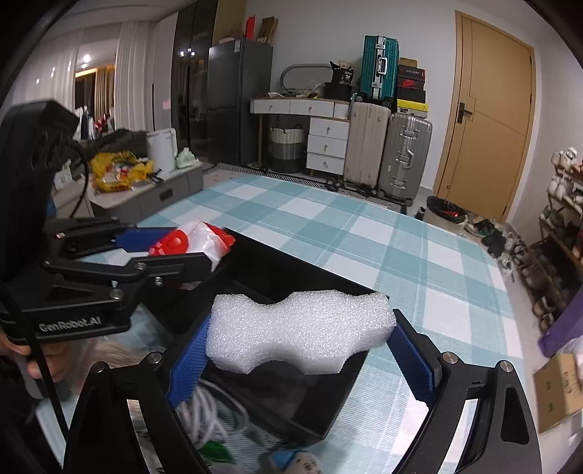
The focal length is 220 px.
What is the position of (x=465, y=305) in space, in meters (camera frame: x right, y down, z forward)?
(0.236, 0.076, 0.255)

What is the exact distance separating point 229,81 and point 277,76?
544 mm

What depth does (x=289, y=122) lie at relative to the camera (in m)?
2.072

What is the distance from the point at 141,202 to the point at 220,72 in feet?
6.080

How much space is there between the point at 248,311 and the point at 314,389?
0.115 metres

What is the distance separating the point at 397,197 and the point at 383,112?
70.0 centimetres

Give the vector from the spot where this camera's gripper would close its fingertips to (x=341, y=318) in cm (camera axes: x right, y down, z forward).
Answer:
(1.7, -0.6, -3.0)

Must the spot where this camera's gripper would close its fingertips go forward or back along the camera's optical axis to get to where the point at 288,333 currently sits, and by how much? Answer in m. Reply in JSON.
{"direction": "back", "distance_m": 0.035}

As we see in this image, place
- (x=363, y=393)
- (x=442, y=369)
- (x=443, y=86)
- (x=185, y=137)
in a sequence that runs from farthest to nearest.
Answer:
(x=185, y=137)
(x=443, y=86)
(x=363, y=393)
(x=442, y=369)

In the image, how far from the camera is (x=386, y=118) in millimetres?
1398

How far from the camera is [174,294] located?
0.185 metres

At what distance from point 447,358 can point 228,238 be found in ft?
0.458

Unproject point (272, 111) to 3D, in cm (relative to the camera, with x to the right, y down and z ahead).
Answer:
(-27.9, -129.1, 174.3)

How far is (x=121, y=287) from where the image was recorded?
0.079 metres

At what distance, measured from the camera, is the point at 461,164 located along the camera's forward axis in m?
1.636

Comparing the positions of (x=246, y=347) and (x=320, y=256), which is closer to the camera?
(x=246, y=347)

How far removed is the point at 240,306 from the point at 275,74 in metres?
2.650

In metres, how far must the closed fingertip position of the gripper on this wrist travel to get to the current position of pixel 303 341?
0.038

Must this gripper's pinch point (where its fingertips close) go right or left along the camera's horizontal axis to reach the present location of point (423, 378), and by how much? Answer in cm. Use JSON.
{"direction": "right", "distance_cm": 4.4}

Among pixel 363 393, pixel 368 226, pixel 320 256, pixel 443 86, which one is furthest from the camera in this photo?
pixel 443 86

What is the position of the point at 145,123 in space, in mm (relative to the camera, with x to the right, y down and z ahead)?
(-2395, -1980, 2359)

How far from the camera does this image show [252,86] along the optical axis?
175.7cm

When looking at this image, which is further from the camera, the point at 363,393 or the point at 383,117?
the point at 383,117

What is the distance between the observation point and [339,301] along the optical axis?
4.19 inches

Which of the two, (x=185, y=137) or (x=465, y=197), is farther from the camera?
(x=185, y=137)

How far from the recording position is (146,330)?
188mm

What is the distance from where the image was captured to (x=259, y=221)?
0.390m
